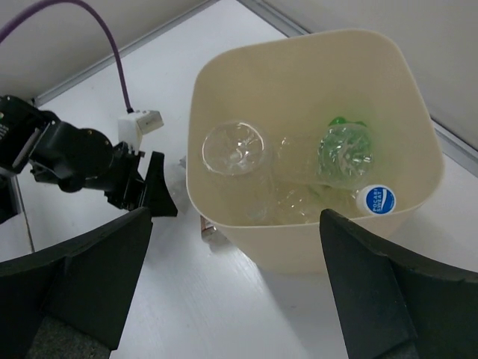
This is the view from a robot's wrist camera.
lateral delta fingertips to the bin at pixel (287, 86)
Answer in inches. 2.1 inches to the right to line up with the bin.
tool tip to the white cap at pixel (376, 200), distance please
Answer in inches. 6.7 inches.
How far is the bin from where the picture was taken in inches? Around 13.0 inches.
